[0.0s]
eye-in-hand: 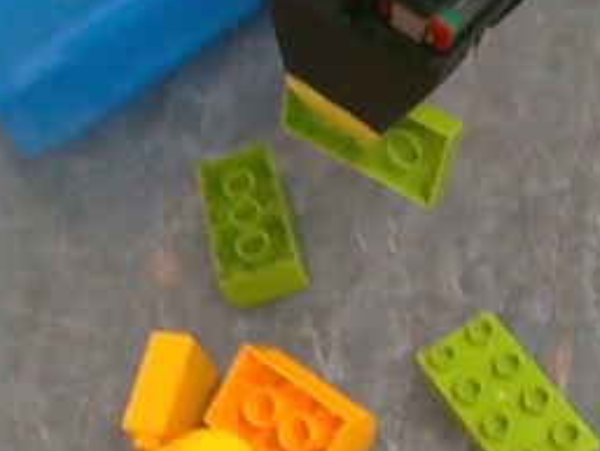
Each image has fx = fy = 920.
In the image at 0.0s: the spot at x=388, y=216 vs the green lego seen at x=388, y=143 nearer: The green lego seen at x=388, y=143.
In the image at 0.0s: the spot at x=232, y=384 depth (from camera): 0.32 metres.
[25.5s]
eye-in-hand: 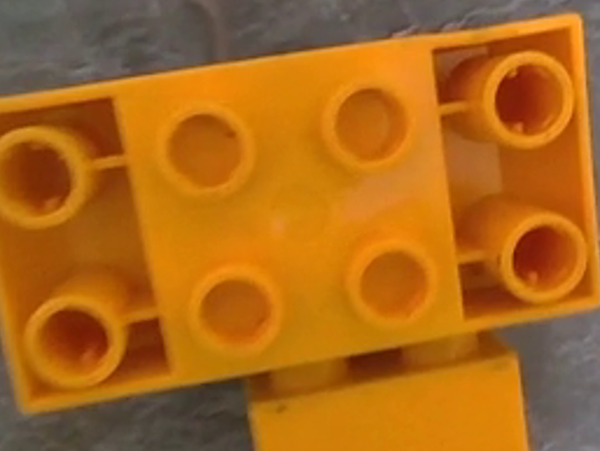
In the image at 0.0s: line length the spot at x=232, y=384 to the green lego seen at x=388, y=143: 0.10 metres.
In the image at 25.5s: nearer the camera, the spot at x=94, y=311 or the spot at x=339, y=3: The spot at x=94, y=311.
